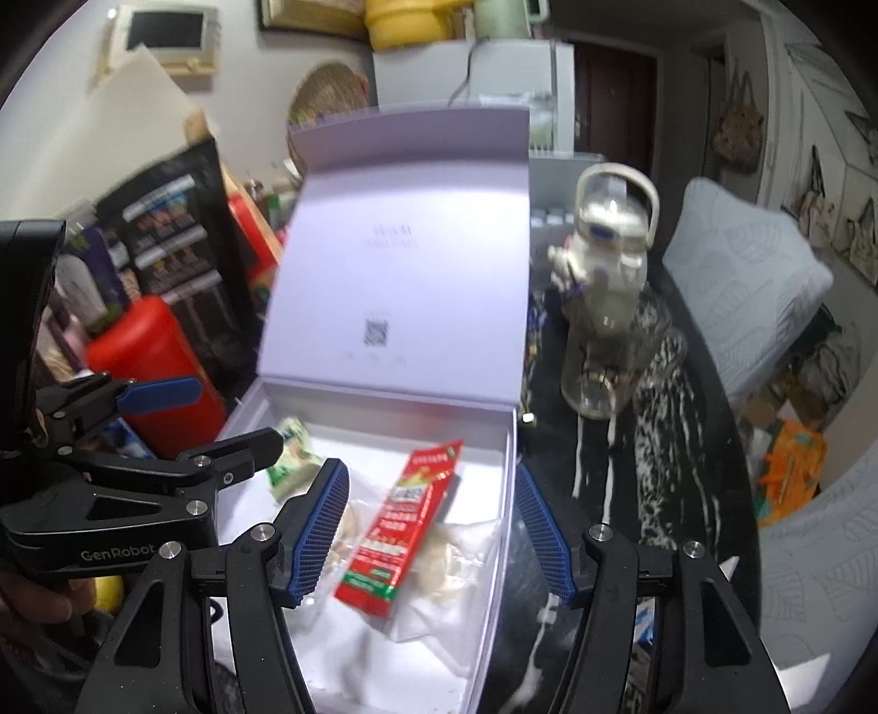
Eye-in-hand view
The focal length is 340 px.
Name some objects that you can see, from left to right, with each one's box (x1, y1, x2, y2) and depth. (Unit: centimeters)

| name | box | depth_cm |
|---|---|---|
| white cardboard box | [217, 108, 530, 714] | 25.3 |
| red snack packet | [335, 440, 463, 617] | 17.6 |
| clear plastic snack package | [373, 520, 500, 677] | 16.3 |
| clear plastic water bottle | [568, 164, 658, 335] | 27.6 |

